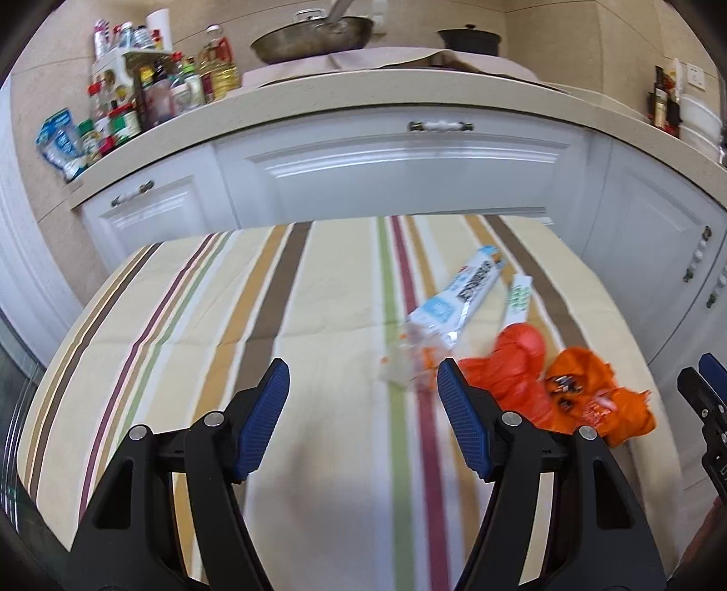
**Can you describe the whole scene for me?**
A table with a striped covering stands in a kitchen, with several colourful packets gathered on its right side. Behind it, a curved counter with white cabinets holds bottles, jars and cookware. Dark gripper fingers with blue pads reach in from the bottom of the view.

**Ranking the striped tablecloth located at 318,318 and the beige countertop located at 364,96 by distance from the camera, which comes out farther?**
The beige countertop

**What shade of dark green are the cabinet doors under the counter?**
They're white, not dark green.

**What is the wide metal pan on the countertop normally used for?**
Cooking or frying food.

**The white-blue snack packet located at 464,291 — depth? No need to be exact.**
24 centimetres

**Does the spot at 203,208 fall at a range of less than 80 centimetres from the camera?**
Yes

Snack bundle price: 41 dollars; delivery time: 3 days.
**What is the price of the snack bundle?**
41 dollars

